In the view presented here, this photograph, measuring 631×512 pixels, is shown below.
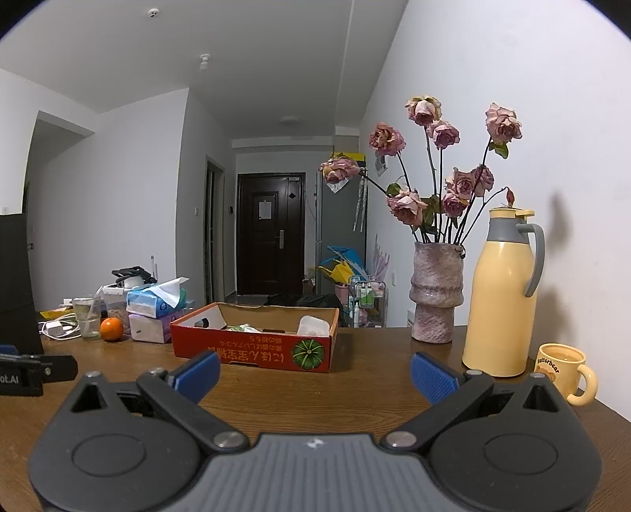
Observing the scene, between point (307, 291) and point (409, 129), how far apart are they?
3.422 metres

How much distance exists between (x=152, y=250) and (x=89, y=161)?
1550 millimetres

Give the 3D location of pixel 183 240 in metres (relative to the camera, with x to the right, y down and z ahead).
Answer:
(-1.446, -0.482, 2.924)

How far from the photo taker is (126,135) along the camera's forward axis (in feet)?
8.220

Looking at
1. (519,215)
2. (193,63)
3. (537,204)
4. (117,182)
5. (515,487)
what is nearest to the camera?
(515,487)

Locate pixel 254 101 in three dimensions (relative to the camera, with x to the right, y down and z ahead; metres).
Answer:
(-0.766, -2.258, 3.049)

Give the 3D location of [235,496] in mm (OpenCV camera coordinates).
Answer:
(-14, 36, 39)

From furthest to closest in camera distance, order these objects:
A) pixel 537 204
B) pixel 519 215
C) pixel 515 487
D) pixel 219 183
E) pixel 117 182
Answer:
pixel 219 183
pixel 117 182
pixel 537 204
pixel 519 215
pixel 515 487

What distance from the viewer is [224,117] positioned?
3480 millimetres

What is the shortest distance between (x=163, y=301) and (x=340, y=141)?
3.742 meters

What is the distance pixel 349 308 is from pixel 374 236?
851 mm

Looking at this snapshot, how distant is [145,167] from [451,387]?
3375 mm

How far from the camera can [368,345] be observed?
65.7cm

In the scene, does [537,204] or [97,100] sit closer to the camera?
[537,204]

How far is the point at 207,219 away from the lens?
381.7 cm

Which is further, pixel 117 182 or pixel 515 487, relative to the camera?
pixel 117 182

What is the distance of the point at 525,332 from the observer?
43.4 centimetres

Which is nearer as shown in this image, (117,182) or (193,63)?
(193,63)

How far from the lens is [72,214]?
2586 millimetres

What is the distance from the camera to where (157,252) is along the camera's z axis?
2.721m

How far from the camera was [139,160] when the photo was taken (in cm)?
256.1

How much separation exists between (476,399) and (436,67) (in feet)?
4.962

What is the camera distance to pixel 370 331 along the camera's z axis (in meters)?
0.765
